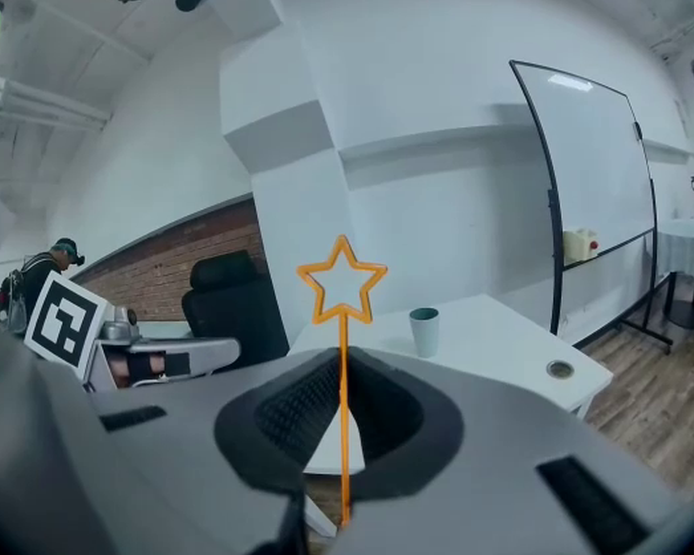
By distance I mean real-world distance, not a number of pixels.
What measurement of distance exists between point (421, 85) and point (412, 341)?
1.031 meters

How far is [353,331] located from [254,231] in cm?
74.8

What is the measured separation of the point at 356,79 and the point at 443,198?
69.0 centimetres

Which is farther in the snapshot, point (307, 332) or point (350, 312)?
point (307, 332)

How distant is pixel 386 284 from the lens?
989 mm

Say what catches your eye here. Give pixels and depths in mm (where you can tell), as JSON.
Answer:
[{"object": "white tabletop", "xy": [503, 337], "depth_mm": 481}, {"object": "orange star stick", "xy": [345, 325]}, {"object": "small cup", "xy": [425, 332], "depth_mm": 487}]

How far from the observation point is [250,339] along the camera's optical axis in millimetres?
924

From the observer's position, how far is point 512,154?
750mm

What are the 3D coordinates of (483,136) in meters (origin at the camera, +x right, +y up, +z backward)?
(0.688, 0.679, -0.731)

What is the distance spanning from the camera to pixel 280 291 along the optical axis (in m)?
0.870

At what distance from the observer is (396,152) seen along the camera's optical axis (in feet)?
2.722

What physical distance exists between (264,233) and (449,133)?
0.932 metres

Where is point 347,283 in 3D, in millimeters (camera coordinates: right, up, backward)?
(0, -25, -820)

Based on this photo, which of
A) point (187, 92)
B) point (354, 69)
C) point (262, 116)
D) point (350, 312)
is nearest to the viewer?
point (350, 312)

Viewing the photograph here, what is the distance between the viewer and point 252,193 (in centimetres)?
78.2

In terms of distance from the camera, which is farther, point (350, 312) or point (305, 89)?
point (305, 89)

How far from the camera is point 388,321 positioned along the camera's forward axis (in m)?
0.761

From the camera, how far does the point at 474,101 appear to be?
59.3 cm
